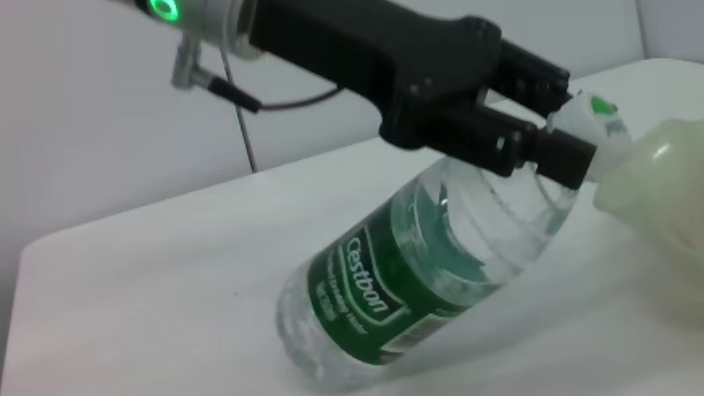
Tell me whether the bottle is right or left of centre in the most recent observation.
right
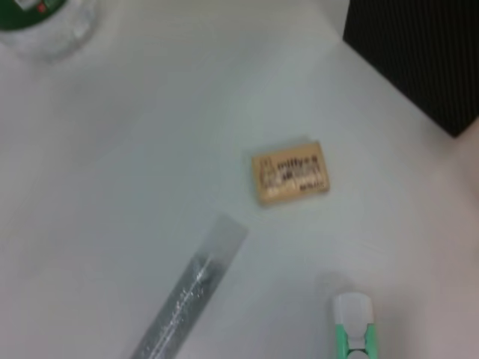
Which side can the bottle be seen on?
left
